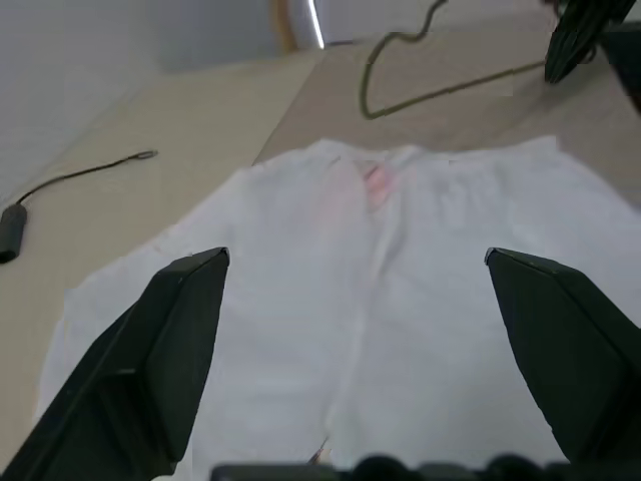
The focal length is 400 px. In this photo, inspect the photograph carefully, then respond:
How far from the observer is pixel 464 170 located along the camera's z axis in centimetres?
33.7

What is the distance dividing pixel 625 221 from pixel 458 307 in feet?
0.419

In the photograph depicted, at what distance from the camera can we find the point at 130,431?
0.063m

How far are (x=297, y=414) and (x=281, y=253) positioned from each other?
0.453ft

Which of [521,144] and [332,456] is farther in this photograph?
[521,144]

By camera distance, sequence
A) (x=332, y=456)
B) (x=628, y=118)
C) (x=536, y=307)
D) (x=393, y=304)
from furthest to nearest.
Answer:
(x=628, y=118), (x=393, y=304), (x=332, y=456), (x=536, y=307)

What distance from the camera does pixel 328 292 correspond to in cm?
27.3

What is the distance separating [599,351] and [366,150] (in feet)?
1.194

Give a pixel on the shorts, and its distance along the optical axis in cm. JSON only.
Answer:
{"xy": [400, 292], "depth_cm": 25.7}

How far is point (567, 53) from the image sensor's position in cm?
36.6

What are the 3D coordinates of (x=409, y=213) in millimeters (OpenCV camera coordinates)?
(71, -23, 310)

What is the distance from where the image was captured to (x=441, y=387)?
0.207 meters

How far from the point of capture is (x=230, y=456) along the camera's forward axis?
0.696 feet

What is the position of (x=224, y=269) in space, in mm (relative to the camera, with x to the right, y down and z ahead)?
(-25, 7, 104)

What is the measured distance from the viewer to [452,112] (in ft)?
1.376

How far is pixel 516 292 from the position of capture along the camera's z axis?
0.296 feet

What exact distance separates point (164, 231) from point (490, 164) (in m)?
0.317

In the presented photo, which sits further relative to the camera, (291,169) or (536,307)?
(291,169)
